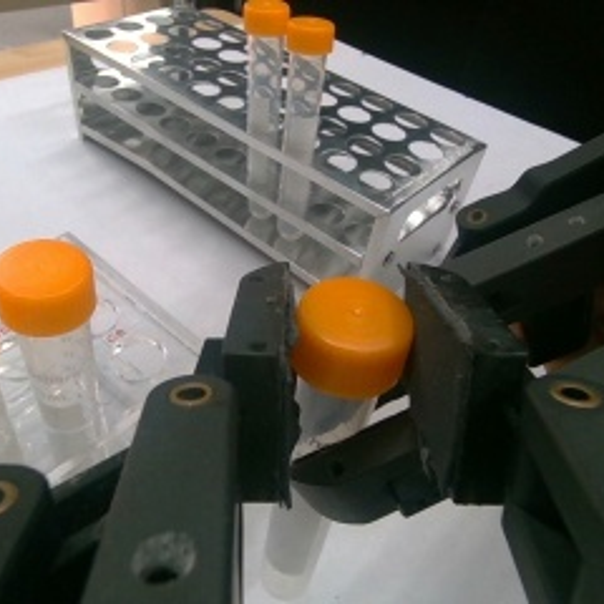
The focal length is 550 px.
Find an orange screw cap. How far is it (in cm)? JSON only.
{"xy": [41, 278], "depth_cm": 11.4}
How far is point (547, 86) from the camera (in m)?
1.03
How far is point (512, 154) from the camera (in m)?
0.45
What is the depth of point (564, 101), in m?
1.02
